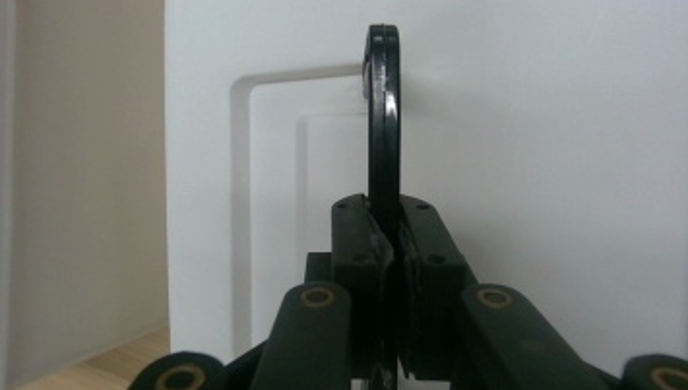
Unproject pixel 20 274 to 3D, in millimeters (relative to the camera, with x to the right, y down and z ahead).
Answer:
(-135, 33, 174)

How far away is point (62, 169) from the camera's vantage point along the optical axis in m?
0.19

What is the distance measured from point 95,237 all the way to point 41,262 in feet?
0.09

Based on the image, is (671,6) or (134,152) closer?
(671,6)

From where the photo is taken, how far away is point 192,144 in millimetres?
241

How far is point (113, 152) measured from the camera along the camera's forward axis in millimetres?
217

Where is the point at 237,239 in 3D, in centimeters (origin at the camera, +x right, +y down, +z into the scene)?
(-5.8, 2.5, 23.0)

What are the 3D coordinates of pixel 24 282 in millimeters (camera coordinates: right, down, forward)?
(-135, 37, 175)

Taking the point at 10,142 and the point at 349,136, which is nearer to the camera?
the point at 10,142

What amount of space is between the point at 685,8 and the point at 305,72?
0.552ft

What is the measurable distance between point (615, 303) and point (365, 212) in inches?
5.64

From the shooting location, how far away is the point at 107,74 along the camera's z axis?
21.4 cm

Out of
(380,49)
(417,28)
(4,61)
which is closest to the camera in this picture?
(380,49)

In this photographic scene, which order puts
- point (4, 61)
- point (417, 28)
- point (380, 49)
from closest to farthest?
1. point (380, 49)
2. point (4, 61)
3. point (417, 28)

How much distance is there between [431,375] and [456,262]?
0.87 inches

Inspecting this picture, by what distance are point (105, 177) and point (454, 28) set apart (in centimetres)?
18.9

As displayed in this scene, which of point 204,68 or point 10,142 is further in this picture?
point 204,68

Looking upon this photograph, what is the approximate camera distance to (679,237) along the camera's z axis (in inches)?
6.89

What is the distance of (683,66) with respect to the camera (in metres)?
0.18

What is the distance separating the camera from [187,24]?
24.4 centimetres

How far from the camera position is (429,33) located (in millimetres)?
209

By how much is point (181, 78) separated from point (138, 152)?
0.05 m

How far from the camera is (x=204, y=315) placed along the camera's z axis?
236 millimetres
